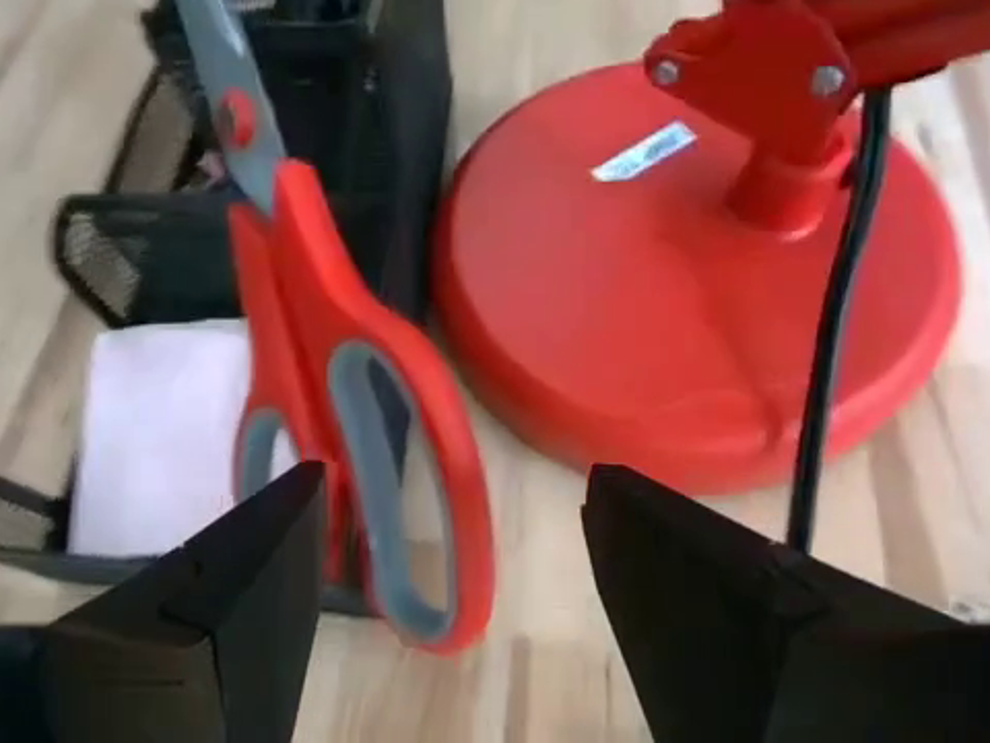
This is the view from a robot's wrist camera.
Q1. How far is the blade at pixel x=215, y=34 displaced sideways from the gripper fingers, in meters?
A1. 0.046 m to the left, roughly.

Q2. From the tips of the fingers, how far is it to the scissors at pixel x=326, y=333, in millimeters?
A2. 38 mm.

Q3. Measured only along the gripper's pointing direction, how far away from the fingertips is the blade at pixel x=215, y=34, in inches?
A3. About 1.9 in.

